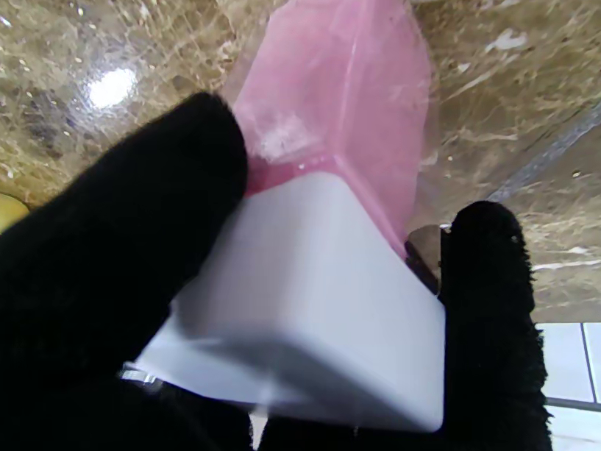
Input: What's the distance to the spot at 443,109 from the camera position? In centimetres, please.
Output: About 18.5 centimetres
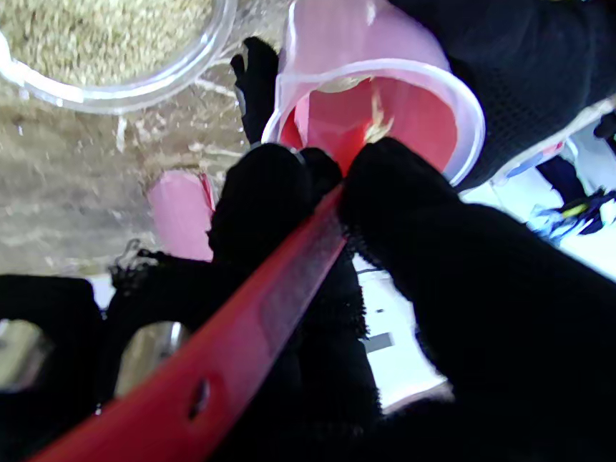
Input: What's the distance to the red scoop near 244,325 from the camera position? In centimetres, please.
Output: About 6.3 centimetres
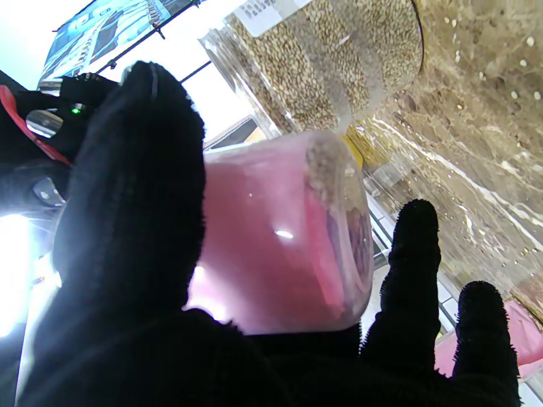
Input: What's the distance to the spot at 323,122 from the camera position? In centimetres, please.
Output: About 13.9 centimetres
